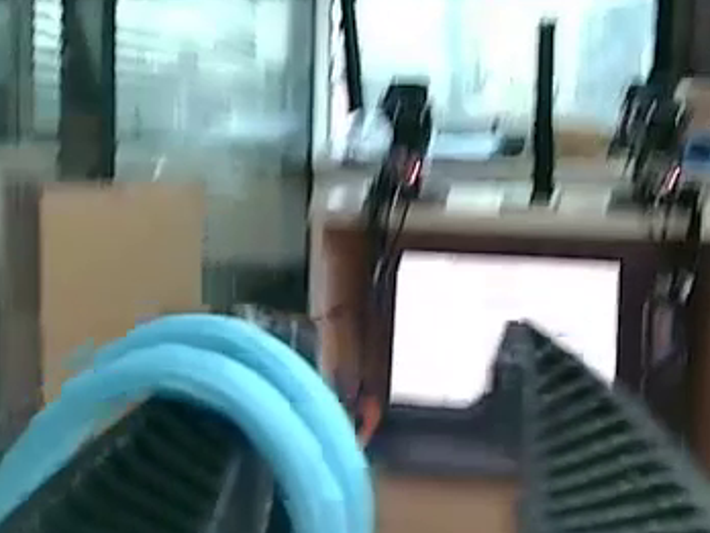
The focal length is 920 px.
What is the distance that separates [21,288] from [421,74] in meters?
1.576

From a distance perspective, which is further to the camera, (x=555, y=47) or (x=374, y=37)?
(x=374, y=37)

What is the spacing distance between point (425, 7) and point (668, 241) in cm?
150.3

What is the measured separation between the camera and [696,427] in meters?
1.159

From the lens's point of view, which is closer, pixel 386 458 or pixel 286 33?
pixel 386 458

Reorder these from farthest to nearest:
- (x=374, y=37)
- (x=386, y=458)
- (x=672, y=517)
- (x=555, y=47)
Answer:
(x=374, y=37), (x=555, y=47), (x=386, y=458), (x=672, y=517)

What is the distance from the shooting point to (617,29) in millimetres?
2381

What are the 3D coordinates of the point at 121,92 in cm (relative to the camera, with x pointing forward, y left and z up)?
(146.4, 37.3, 27.7)

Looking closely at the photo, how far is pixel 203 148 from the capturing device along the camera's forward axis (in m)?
1.760

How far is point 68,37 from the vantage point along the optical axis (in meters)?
1.318

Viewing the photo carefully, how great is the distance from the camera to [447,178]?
237.8cm

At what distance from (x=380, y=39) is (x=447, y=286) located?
1.368m

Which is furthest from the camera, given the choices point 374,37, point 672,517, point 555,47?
point 374,37

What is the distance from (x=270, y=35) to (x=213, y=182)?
0.480 m

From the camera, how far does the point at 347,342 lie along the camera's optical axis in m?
1.304

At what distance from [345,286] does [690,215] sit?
473 millimetres

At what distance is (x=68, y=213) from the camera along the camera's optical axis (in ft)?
4.104

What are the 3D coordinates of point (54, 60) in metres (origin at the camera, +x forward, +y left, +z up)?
(1.286, 0.422, 0.289)

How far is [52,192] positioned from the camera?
1.225 meters

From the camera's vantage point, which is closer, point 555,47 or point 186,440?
point 186,440

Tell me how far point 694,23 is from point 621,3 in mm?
195

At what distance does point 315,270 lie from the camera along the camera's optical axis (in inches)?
49.58

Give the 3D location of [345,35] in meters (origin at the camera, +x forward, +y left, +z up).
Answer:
(2.560, 0.026, 0.651)
